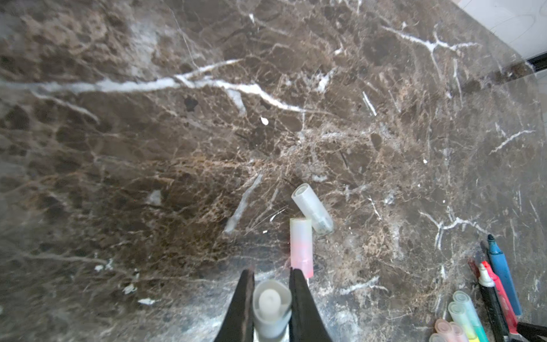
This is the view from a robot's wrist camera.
[request] Point x=451, y=174 nearer to the lens than point x=131, y=161?
A: No
B: Yes
[reply] A
[request] What's the camera's distance to point x=89, y=234?
A: 9.2 centimeters
B: 5.4 centimeters
C: 3.2 centimeters
[reply] A
[request] depth of point x=468, y=209
A: 26.9 centimeters
B: 47.6 centimeters
[reply] A
[request] Please identify which of point x=328, y=304 and point x=384, y=162 is nearest the camera.
A: point x=384, y=162
B: point x=328, y=304
[reply] B
[request] How far away does point x=239, y=305 sit from the point where this was shot?
A: 12.9 centimeters
B: 6.5 centimeters
[reply] B
